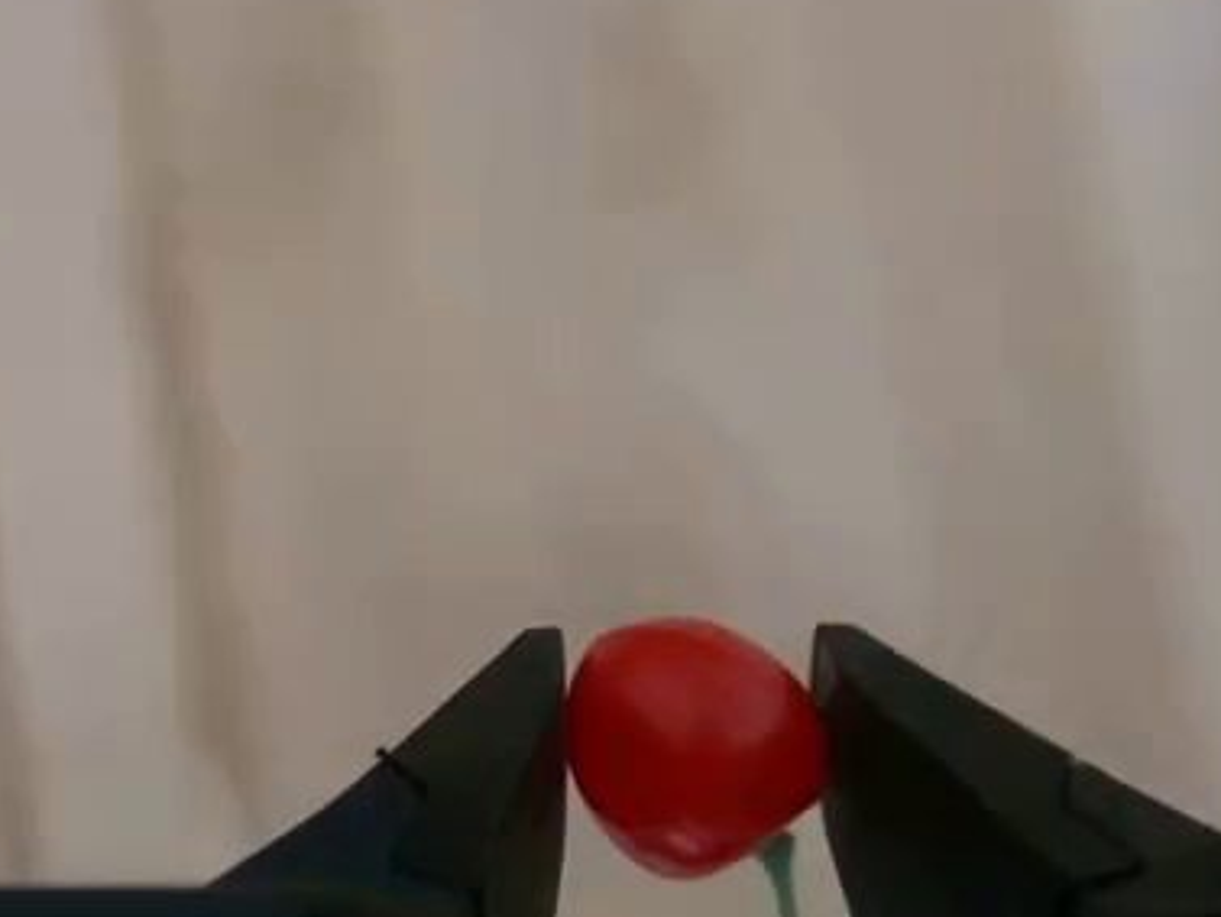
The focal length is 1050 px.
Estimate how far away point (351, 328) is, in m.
0.215
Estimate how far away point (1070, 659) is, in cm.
20.5
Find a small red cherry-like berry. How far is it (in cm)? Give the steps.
Position in the image: (691, 743)
Edges: (660, 874), (828, 759)
Span in pixels = √((828 - 660)² + (874 - 759)²) = 204 px
Physical span ≈ 1.9 cm
Distance from the camera = focal length · physical span / span in pixels = 1050 · 1.9 / 204 = 9.8 cm
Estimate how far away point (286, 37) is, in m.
0.218
